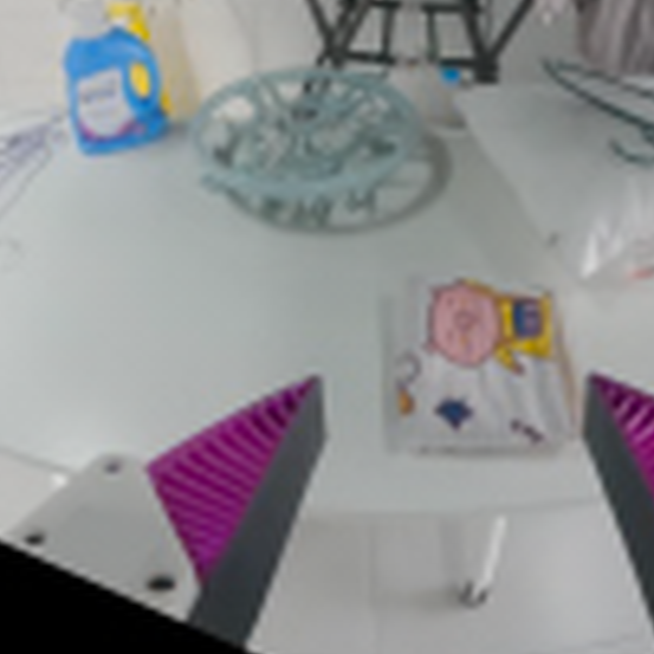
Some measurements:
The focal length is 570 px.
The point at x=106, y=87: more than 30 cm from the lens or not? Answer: yes
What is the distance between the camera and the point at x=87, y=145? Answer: around 79.9 cm
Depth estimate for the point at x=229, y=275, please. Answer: around 65.5 cm
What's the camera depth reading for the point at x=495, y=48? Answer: around 123.3 cm
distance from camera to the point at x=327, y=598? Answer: around 113.7 cm
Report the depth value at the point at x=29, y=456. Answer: around 49.9 cm
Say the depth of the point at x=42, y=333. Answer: around 59.6 cm
